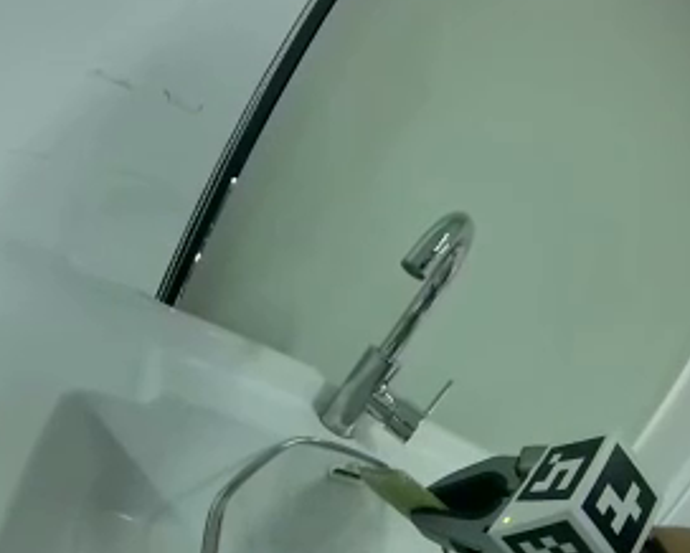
the depth at the faucet near (414, 328) in cm? Round it.

Depth: 44 cm.

What is the distance between the camera and the spot at pixel (379, 513) in cm? Round it.

41 cm from the camera.

How much more distant from the viewpoint is the spot at pixel (298, 133) than the spot at pixel (69, 470) in cm? Round it.

About 35 cm.

Report the depth value at the spot at pixel (186, 110). (Unit: cm) Round it.

About 37 cm from the camera.

i need the depth for the spot at pixel (531, 343)
(Unit: cm) Round it.

Looks like 83 cm.

Find the depth of the spot at pixel (57, 120). (Unit: cm) Round it.

Close to 32 cm.

